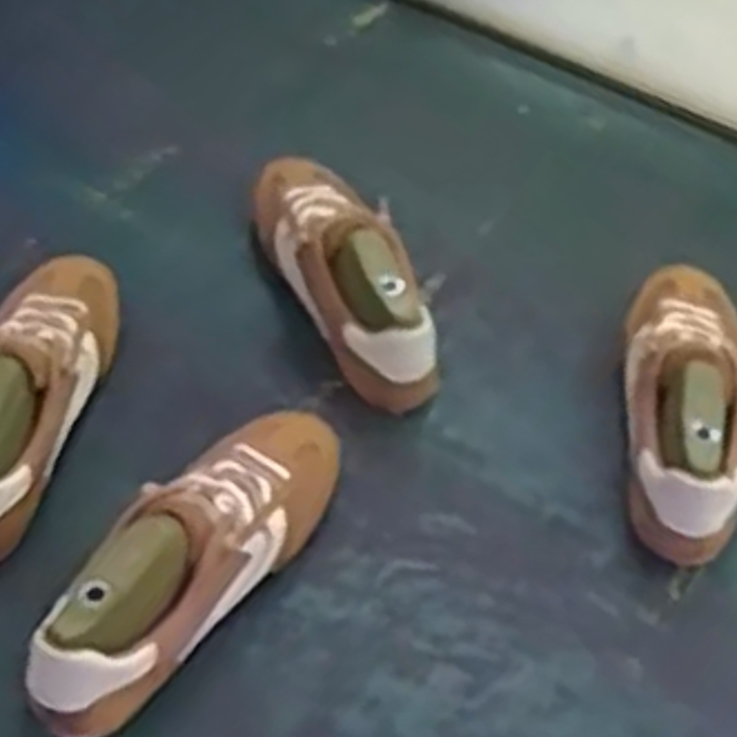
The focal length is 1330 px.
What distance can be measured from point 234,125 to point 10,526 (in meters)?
0.464

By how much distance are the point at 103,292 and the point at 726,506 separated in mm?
438

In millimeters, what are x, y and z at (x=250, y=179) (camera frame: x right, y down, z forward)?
(-97, -156, 1080)

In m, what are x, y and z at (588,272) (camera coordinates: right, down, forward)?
(0.175, -0.077, 1.054)

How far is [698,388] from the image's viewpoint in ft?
2.756

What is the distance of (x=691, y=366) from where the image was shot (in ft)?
2.783

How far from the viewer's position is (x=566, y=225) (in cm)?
109.0

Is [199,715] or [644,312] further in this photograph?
[644,312]

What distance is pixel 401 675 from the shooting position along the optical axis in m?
0.781

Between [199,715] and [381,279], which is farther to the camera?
[381,279]

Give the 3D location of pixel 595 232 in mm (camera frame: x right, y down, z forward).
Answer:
(186, -112, 1086)

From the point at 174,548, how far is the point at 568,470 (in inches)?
11.66

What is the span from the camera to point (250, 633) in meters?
0.797

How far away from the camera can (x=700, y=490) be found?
819mm

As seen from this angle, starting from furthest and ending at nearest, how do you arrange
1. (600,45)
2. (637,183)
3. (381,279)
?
(600,45) → (637,183) → (381,279)

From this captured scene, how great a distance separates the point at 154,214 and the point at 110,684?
17.41 inches

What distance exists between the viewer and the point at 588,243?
107.8 cm

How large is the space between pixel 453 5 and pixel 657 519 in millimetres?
638

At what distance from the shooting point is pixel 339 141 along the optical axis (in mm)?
1135

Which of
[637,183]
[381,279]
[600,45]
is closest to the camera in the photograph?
[381,279]

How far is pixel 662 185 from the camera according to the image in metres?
1.131

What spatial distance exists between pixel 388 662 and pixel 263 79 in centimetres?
60.0

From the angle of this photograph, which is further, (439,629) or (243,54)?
(243,54)
